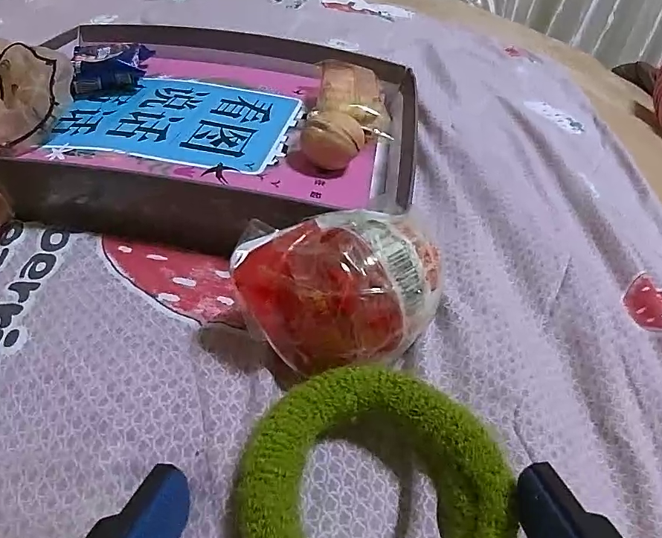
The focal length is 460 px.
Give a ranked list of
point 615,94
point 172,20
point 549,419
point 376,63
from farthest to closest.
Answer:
point 615,94 > point 172,20 > point 376,63 > point 549,419

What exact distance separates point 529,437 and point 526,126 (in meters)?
0.32

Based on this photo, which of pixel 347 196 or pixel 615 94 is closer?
pixel 347 196

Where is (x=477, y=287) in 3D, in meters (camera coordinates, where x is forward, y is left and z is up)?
(0.195, -0.064, -0.007)

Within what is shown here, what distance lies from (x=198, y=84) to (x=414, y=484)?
31.0 cm

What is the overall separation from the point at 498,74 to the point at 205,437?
0.52 meters

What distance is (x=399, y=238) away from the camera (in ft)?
0.47

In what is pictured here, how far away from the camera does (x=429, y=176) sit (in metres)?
0.27

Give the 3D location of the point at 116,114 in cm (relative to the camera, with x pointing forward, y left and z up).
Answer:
(26.8, 14.1, 10.7)

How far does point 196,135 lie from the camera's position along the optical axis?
260 millimetres

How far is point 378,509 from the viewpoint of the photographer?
0.367 ft

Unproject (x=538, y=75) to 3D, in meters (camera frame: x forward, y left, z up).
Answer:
(0.559, -0.283, 0.285)

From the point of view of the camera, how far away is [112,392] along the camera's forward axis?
0.13 meters

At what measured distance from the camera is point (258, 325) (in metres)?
0.14

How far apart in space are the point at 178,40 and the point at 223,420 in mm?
344

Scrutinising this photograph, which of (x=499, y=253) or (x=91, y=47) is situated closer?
(x=499, y=253)

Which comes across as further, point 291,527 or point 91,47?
point 91,47

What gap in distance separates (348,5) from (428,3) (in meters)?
0.47

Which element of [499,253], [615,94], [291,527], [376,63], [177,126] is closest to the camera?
[291,527]

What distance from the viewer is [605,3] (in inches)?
75.52

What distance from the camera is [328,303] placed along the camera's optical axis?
13.0 cm

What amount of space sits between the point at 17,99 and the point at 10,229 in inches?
4.17

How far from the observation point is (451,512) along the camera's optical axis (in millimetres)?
107
